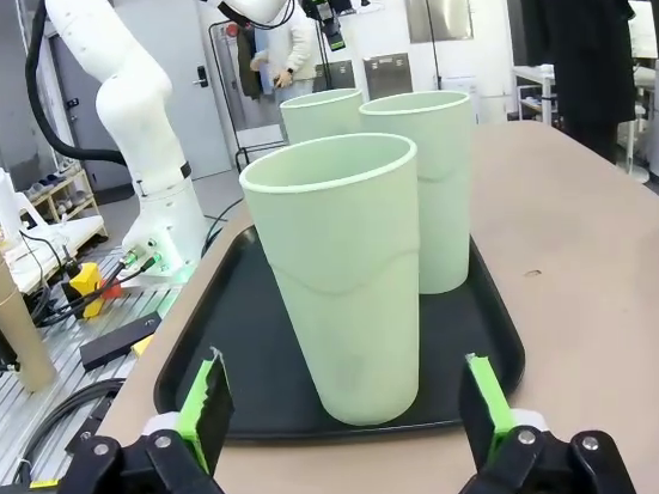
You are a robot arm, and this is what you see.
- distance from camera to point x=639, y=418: 20 centimetres
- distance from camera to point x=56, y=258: 86 centimetres
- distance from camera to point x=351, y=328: 21 centimetres
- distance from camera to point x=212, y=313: 39 centimetres
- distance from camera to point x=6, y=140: 258 centimetres
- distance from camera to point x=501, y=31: 357 centimetres
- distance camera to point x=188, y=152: 412 centimetres
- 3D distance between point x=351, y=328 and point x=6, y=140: 352 centimetres
